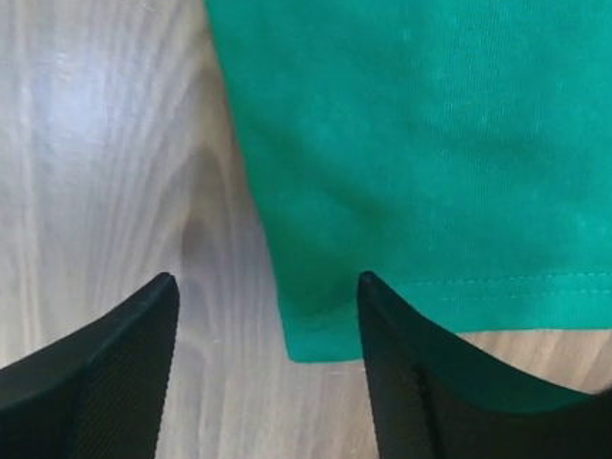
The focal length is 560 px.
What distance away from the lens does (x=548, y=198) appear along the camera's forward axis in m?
0.152

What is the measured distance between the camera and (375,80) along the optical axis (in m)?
0.133

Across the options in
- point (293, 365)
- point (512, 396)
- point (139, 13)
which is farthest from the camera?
point (293, 365)

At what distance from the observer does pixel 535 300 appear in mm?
169

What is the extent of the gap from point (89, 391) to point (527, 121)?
117mm

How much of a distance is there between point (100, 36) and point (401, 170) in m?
0.080

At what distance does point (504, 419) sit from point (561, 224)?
0.123 meters

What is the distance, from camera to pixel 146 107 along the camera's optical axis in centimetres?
13.5

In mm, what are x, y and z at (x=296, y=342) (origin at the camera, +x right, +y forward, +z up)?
(-3, 173, -35)

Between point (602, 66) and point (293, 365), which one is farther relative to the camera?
point (293, 365)

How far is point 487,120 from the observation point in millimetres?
140

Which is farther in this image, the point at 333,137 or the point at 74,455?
the point at 333,137

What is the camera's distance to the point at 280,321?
0.171 metres

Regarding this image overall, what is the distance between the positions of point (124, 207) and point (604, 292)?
0.141 m

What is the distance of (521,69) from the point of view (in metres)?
0.134

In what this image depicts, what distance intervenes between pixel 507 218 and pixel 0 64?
13.5cm

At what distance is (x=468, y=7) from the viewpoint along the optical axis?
0.412 feet

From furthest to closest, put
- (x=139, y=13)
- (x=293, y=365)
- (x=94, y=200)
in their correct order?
(x=293, y=365)
(x=94, y=200)
(x=139, y=13)

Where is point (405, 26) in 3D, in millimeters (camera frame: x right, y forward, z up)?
(23, 127, 46)

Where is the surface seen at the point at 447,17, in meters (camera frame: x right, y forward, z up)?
(0.032, 0.126, 0.048)

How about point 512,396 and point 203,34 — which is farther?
point 203,34

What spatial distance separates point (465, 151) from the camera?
0.472 feet
